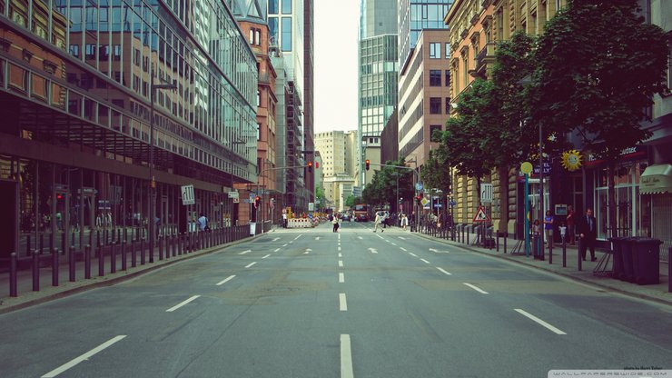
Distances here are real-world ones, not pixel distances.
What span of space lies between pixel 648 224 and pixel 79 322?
21.7 metres

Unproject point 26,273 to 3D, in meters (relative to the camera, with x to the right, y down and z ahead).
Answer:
(-9.57, 2.60, 19.16)

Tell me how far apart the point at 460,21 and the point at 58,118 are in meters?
45.2

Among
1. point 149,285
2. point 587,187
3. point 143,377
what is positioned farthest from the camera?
point 587,187

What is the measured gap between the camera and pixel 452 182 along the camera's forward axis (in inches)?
2254

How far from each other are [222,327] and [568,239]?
2787cm

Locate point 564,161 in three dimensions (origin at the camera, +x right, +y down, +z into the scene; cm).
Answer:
(934, -113, 2531)

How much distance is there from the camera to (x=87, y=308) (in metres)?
12.1

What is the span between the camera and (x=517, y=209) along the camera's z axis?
3950 cm

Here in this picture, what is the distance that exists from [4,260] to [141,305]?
9.93m

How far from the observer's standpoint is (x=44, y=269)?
20234 mm

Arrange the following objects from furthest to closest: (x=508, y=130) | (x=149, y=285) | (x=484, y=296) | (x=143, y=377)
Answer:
(x=508, y=130) > (x=149, y=285) > (x=484, y=296) > (x=143, y=377)

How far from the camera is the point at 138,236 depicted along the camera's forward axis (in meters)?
31.5

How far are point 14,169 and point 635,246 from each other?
18.4 m

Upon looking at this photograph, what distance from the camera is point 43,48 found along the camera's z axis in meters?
19.7

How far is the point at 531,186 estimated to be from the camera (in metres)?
39.7

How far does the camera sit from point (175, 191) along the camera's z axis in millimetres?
39281

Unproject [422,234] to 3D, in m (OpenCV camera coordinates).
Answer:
(7.33, 3.88, 52.31)

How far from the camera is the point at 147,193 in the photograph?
110ft

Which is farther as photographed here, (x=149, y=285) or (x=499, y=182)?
(x=499, y=182)

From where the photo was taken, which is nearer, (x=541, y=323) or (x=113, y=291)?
(x=541, y=323)

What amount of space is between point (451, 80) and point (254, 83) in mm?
22539

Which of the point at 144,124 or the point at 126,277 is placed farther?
the point at 144,124
